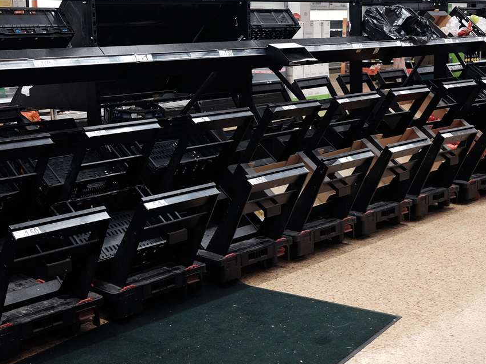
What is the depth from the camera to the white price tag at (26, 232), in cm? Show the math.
Edge pixels: (13, 235), (39, 229)
Real size across the view ~ 10.7 cm
Size in pixels = sqrt((39 - 13)**2 + (235 - 229)**2) = 27 px
Focal length ~ 690 px
Distance from the camera = focal length * real size / size in pixels = 690 * 10.7 / 27 = 273.4 cm
